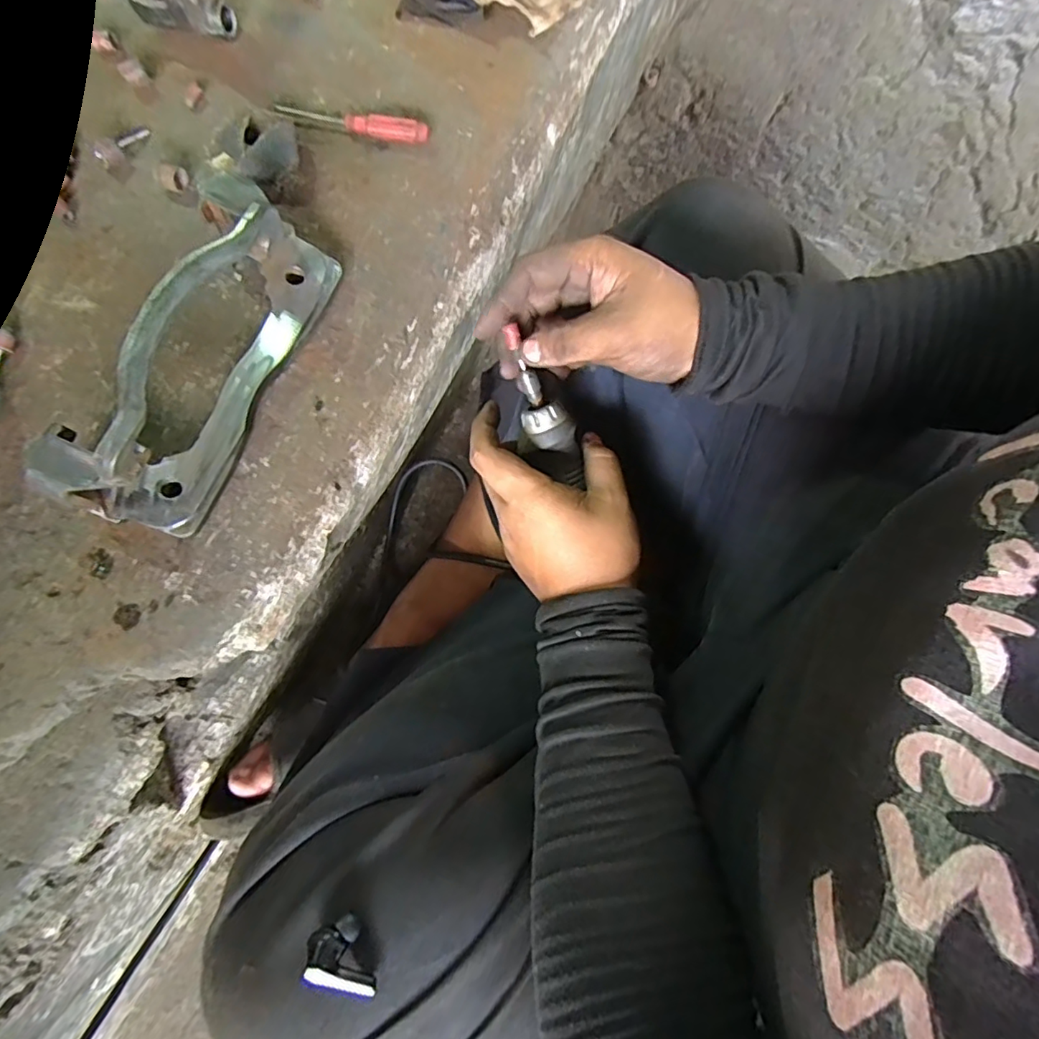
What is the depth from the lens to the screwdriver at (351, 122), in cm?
36.3
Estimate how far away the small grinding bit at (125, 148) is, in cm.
36.0
